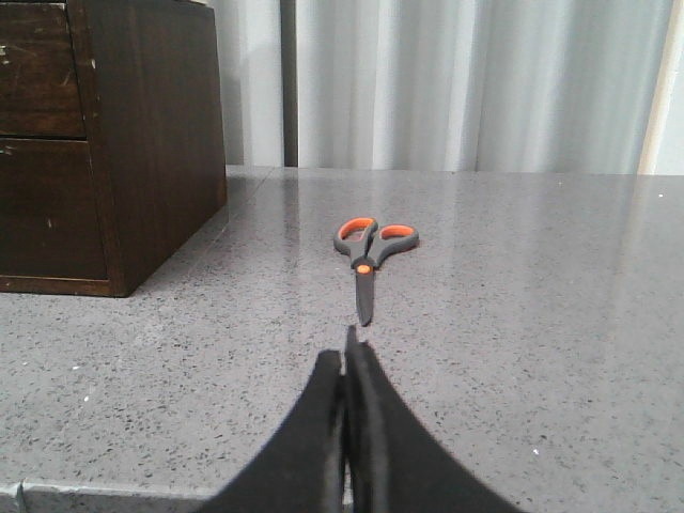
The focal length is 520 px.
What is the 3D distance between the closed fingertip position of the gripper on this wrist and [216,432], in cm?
16.4

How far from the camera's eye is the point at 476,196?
660 mm

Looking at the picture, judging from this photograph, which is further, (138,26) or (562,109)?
(562,109)

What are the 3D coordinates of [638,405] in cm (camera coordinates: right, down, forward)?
(15.8, 8.5, 27.9)

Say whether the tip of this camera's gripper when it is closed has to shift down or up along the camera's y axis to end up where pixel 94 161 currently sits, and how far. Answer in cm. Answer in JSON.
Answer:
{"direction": "up", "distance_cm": 8.5}

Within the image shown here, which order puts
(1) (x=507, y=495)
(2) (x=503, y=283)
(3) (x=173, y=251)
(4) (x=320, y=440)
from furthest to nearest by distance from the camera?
1. (3) (x=173, y=251)
2. (2) (x=503, y=283)
3. (1) (x=507, y=495)
4. (4) (x=320, y=440)

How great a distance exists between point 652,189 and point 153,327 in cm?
65.0

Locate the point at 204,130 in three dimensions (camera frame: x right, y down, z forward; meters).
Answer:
(-0.133, -0.112, 0.524)

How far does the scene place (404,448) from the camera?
0.07m

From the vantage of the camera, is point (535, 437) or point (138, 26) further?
point (138, 26)

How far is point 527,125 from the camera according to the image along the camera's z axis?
772mm

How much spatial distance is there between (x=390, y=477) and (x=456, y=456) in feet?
0.64

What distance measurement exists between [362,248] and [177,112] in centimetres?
19.7

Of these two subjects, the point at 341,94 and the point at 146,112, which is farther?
the point at 341,94

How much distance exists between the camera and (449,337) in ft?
1.11

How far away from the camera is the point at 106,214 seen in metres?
0.36

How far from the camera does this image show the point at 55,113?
0.34 metres

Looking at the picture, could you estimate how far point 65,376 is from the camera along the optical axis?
29.6cm

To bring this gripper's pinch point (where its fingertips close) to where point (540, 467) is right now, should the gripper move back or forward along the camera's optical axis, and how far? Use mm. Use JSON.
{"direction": "forward", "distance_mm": 122}

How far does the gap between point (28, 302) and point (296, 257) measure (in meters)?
0.20

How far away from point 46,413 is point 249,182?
0.47 m

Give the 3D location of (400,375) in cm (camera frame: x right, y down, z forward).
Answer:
(3.5, 7.5, 30.1)

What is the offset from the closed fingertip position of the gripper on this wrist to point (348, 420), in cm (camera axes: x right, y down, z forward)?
(-0.1, -0.2, -2.8)

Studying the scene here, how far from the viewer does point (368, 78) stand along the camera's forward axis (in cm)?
75.2

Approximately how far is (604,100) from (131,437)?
2.465 ft

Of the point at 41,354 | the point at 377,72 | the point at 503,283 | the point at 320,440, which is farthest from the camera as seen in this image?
the point at 377,72

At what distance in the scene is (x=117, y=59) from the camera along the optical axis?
0.35 m
